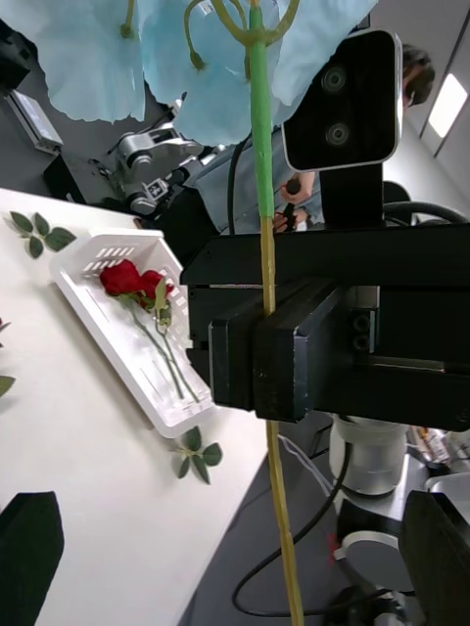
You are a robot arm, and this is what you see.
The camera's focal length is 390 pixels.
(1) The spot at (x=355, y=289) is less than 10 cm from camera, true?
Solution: no
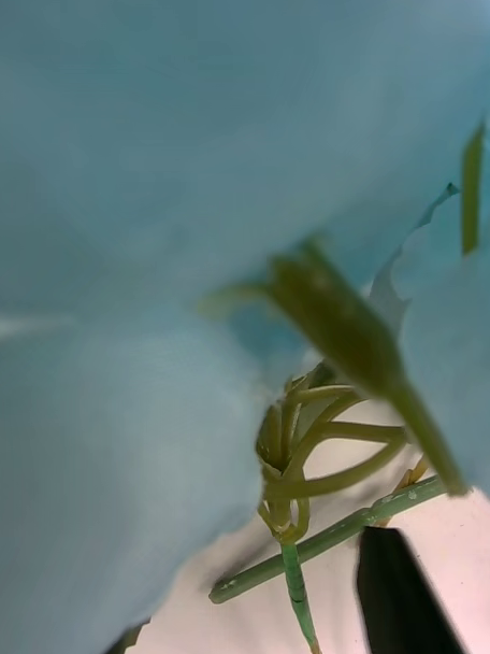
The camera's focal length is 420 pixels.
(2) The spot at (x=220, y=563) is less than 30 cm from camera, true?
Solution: yes
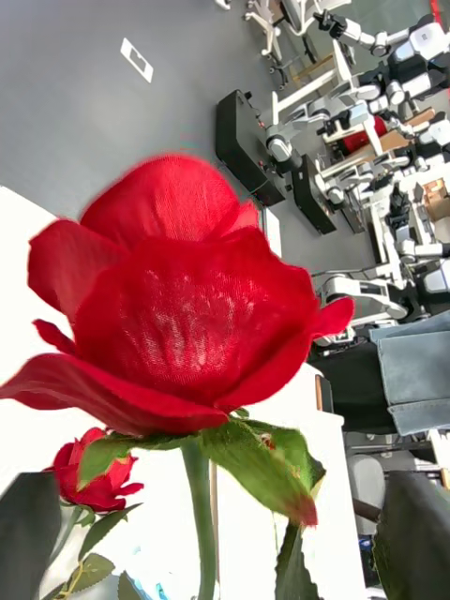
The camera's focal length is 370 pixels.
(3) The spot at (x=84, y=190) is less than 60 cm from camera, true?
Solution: no
